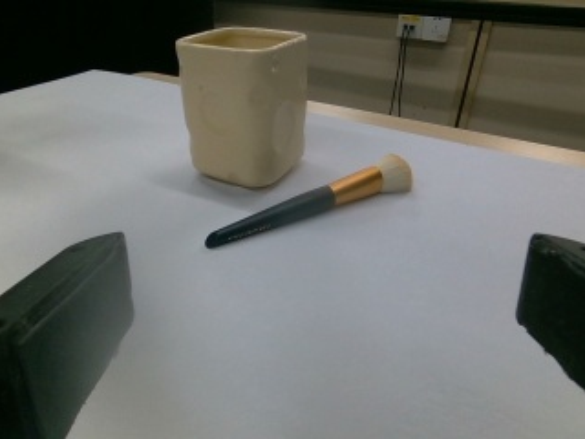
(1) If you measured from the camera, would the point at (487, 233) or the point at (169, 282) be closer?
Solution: point at (169, 282)
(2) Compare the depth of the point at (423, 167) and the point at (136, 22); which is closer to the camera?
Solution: point at (423, 167)
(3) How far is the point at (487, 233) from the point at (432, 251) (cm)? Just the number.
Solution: 4.8
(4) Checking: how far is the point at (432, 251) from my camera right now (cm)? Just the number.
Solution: 26.0
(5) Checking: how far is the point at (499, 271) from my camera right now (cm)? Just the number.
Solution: 24.3
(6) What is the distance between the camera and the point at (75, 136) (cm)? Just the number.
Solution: 41.9
